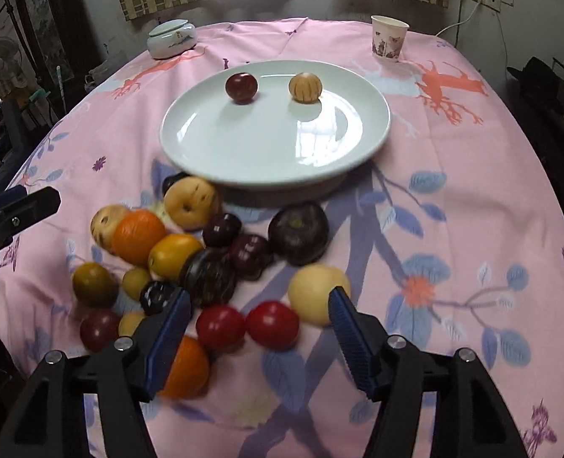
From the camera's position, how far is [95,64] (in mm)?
1102

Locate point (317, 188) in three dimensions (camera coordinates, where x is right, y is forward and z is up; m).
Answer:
(0.032, 0.227, 0.035)

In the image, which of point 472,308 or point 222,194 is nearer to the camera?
point 472,308

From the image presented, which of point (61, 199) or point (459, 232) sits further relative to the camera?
point (61, 199)

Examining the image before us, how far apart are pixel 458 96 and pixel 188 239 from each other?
1.399 feet

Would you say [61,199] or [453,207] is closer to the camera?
[453,207]

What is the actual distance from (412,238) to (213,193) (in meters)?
0.164

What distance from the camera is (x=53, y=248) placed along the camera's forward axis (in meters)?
0.210

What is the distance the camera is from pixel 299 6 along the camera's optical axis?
2.728 feet

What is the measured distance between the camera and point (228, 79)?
290mm

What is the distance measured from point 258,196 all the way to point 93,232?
15.5cm

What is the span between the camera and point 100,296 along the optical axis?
0.164m

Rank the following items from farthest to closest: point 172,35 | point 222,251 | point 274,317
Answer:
point 172,35 > point 222,251 > point 274,317

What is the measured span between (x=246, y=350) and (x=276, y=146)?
0.192 metres

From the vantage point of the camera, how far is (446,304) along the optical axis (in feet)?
0.514

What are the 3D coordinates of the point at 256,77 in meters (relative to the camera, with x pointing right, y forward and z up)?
(-0.033, 0.325, 0.218)

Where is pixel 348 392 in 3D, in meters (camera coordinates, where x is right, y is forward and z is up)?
(0.044, 0.136, -0.103)

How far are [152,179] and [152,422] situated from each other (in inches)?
8.81

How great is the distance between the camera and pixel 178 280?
0.507 feet

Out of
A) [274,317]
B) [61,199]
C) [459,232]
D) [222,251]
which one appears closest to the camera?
[274,317]

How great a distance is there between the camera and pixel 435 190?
211 mm

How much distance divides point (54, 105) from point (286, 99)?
6.358 ft

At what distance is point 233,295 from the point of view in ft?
0.590
